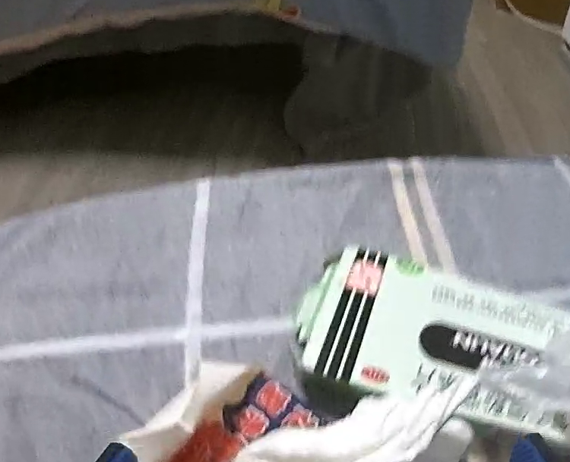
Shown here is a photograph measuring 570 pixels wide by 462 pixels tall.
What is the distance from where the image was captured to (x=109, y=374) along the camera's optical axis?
195 mm

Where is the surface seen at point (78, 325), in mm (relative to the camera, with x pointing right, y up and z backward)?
(-103, -43, -213)

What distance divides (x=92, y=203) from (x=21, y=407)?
0.13m

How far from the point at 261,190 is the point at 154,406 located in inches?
5.42

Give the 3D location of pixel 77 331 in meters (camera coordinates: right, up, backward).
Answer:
(-0.102, -0.045, -0.210)

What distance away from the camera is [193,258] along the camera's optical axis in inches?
9.46

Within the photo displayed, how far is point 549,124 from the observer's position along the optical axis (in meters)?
0.79

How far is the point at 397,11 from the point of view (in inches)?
20.68

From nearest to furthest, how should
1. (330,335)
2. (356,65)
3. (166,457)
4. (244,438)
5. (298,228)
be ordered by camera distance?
(166,457), (244,438), (330,335), (298,228), (356,65)

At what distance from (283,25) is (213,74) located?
0.30m

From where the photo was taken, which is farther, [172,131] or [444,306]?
[172,131]

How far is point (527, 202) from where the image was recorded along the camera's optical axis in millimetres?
273

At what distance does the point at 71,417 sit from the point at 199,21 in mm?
573

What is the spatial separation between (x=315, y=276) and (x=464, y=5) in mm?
473

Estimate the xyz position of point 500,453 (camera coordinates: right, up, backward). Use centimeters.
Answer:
(9.2, -9.2, -16.7)

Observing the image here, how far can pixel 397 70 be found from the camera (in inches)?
26.54

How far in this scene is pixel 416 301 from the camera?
20.0 cm

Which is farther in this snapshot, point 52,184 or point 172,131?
point 172,131

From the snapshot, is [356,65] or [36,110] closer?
[356,65]

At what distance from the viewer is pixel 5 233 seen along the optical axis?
0.842ft

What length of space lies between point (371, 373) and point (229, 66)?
2.703 ft

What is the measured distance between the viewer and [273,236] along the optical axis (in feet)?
0.82

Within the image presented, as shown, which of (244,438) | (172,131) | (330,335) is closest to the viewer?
(244,438)
